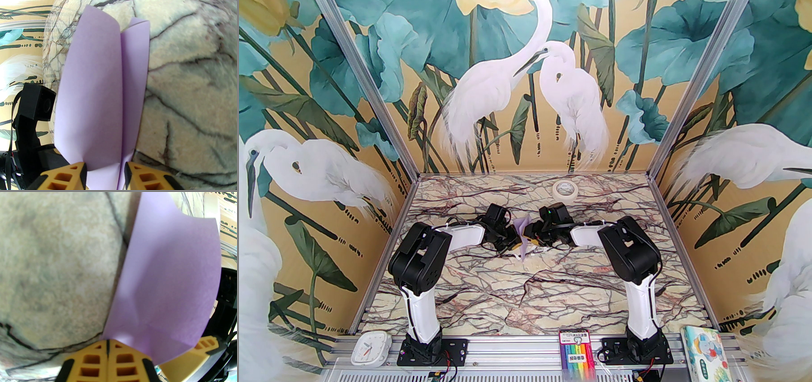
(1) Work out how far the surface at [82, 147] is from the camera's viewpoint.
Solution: 0.084 meters.
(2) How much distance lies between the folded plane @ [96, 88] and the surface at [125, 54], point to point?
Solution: 0.034 meters.
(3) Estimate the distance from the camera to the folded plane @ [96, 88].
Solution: 0.079 meters.
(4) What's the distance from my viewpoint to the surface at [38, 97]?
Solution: 0.123 meters.
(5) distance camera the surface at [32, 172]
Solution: 0.090 meters.
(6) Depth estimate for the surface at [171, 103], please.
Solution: 0.064 meters.
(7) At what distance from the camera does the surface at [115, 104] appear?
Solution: 0.087 meters.
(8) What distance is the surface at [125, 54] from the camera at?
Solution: 0.088 meters.
